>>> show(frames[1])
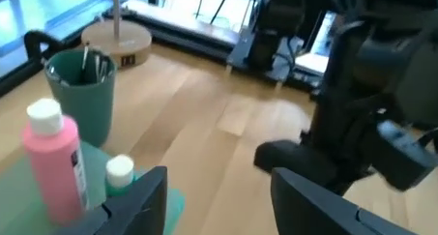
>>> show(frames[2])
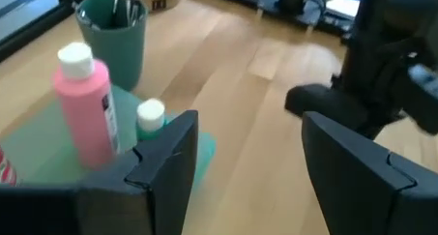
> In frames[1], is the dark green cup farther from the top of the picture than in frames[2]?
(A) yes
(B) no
(A) yes
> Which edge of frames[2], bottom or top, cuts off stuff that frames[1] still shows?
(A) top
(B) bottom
(A) top
